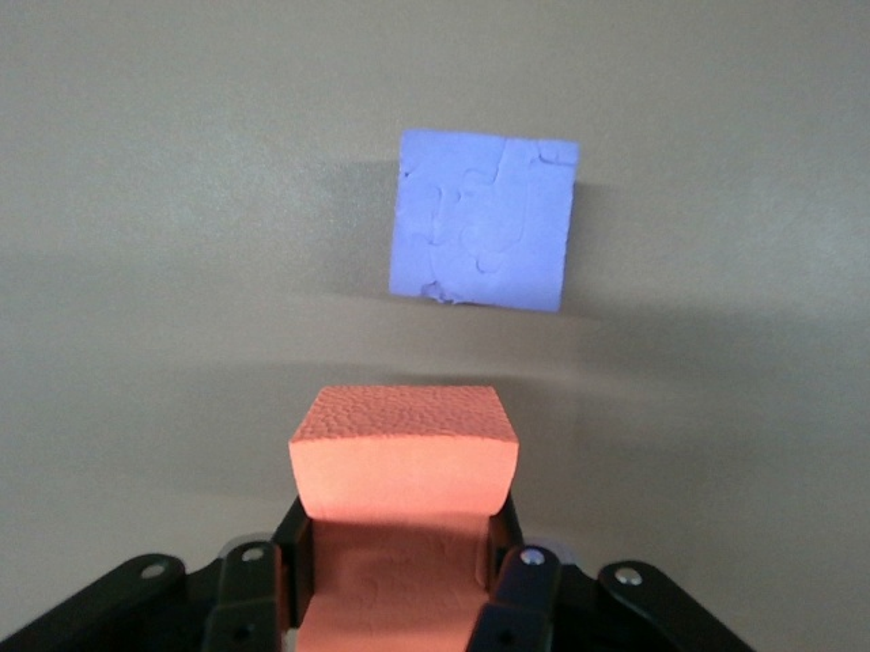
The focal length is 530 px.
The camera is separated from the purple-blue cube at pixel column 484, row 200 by 7 in.
